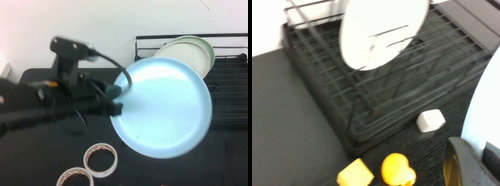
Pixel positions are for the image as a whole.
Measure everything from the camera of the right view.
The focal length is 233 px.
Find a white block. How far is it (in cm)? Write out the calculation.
Position in the image: (430, 120)
Edge pixels: (417, 124), (443, 117)
Size in the image = √((443 − 417)² + (124 − 117)²) = 27 px
Actual size ≈ 5.1 cm
Depth = focal length × actual size / size in the image = 233 × 5.1 / 27 = 44.0 cm
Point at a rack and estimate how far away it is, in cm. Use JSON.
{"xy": [387, 96], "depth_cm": 47.6}
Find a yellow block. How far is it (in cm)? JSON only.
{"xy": [355, 174], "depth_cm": 34.1}
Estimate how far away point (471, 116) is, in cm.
10.6
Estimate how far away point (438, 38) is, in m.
0.641
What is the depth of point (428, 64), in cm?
56.6
